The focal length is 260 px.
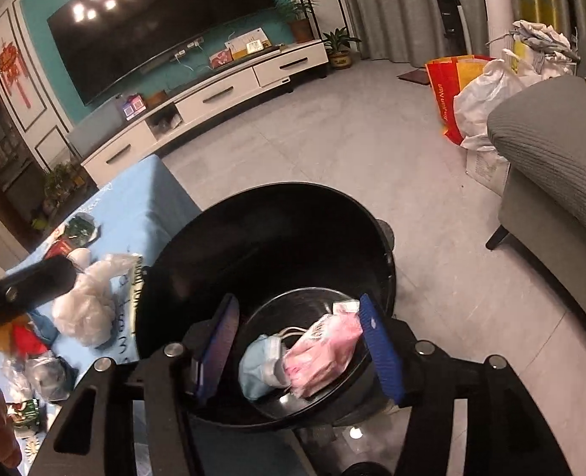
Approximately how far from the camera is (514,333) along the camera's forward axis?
0.400 metres

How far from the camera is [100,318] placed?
189 millimetres

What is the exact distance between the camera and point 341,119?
1.250 m

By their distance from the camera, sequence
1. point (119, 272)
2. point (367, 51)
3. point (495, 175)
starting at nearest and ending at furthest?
point (119, 272) → point (495, 175) → point (367, 51)

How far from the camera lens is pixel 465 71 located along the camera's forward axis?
64.2cm

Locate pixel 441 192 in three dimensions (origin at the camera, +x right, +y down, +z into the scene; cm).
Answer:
(47.5, -14.4, 73.2)

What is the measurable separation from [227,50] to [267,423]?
2.213 m

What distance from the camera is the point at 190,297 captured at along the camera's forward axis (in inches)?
10.53

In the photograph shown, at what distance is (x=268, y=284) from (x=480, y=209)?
0.678m

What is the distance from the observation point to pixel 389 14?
1.434 meters

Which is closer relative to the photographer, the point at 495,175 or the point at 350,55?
the point at 495,175

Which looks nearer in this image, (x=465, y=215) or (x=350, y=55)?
(x=465, y=215)

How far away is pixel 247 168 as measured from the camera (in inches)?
46.69

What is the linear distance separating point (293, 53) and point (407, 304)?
1.861 metres

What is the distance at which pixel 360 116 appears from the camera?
1220 millimetres

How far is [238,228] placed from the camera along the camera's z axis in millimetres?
287

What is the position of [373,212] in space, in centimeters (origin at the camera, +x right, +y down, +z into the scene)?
(24.5, -7.8, 77.6)

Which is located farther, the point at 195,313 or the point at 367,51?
the point at 367,51

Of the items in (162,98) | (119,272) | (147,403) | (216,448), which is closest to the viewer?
(147,403)

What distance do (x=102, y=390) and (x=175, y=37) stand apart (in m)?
2.156

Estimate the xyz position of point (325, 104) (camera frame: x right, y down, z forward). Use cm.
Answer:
(19.2, -80.7, 143.9)

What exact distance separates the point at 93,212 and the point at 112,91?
1.741 meters

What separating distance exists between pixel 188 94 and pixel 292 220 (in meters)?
1.713
